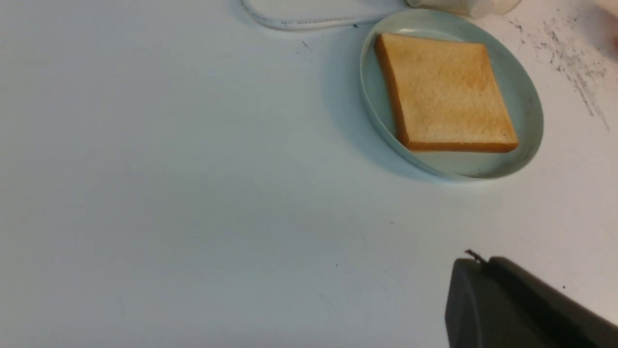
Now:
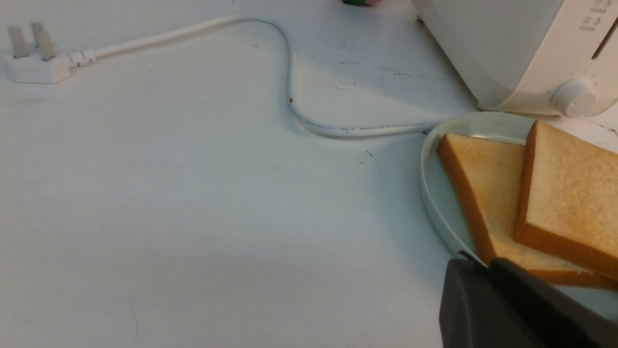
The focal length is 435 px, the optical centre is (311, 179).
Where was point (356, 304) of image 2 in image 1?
[277, 159]
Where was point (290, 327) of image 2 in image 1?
[231, 172]
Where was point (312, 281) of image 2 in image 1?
[248, 143]
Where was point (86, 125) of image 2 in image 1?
[72, 14]
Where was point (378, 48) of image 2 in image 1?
out of view
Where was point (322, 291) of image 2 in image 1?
[254, 150]
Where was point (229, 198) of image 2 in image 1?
[189, 80]
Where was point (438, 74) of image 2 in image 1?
out of view
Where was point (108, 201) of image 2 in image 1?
[98, 80]
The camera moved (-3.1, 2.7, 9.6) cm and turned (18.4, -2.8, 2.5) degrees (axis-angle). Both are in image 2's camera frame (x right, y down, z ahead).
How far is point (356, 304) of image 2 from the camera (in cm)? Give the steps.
Match in image 1: (277, 159)
Lens distortion: small
Without the rotation = (277, 159) rotated by (-18.4, 2.8, -2.5) degrees = (300, 303)
Disparity in x = 300 - 356 = -56 px
Pixels from centre = 300 - 311 = -11 px
Depth = (focal length * move right - pixels from centre * move ahead) / disparity = (435 * (-3.1) - (-11) * 9.6) / (-56) = (-1348.5 - (-105.6)) / (-56) = -1242.9 / (-56) = 22.2 cm
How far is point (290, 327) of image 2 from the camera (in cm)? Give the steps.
Match in image 1: (231, 172)
Lens distortion: small
Without the rotation = (231, 172) rotated by (-18.4, 2.8, -2.5) degrees = (253, 319)
Disparity in x = 253 - 290 = -37 px
Pixels from centre = 253 - 311 = -58 px
Depth = (focal length * move right - pixels from centre * move ahead) / disparity = (435 * (-3.1) - (-58) * 9.6) / (-37) = (-1348.5 - (-556.8)) / (-37) = -791.7 / (-37) = 21.4 cm
